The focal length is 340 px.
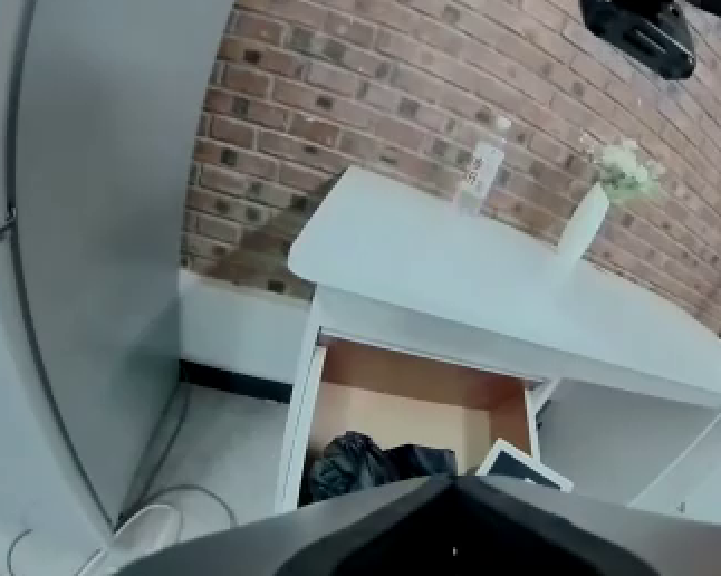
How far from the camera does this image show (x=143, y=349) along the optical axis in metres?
0.693

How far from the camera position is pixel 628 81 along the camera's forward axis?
0.627 meters

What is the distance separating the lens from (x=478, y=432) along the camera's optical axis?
451mm

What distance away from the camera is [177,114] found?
1.875 feet

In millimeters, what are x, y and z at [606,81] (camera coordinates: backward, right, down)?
(-636, 583, -546)

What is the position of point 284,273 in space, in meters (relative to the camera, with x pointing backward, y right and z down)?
(-0.899, -0.198, -0.038)

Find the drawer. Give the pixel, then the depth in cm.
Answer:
[409,409], 45.0 cm

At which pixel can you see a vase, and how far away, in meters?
(590,219), 0.657 meters

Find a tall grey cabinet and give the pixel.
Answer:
(63, 77)

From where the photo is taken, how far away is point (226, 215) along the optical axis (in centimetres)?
83.0

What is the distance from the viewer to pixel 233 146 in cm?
75.7

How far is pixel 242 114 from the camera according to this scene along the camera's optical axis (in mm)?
726

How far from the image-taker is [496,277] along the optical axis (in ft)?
1.271

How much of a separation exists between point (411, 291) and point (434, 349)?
0.335 ft

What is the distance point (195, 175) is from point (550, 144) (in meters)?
0.861

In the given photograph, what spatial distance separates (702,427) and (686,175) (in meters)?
0.782

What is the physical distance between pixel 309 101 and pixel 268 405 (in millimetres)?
825

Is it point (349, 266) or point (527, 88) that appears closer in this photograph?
point (349, 266)

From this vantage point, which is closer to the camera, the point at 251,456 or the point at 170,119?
the point at 170,119

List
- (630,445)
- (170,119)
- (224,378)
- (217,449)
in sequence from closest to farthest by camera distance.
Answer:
1. (170,119)
2. (630,445)
3. (217,449)
4. (224,378)
